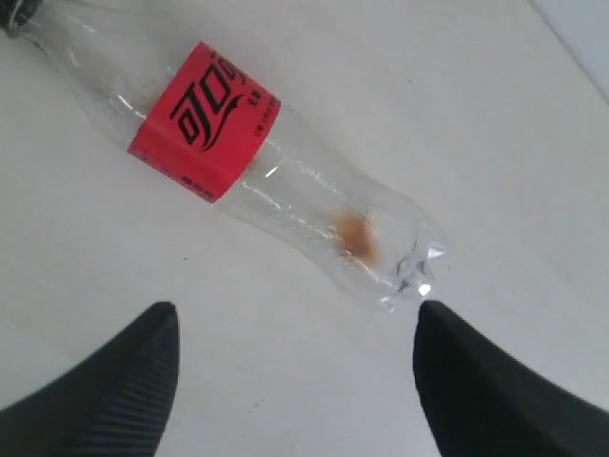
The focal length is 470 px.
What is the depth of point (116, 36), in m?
0.236
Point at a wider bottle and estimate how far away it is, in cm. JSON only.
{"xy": [172, 102], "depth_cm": 18.9}
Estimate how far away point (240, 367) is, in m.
0.275
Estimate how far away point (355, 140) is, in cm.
27.9
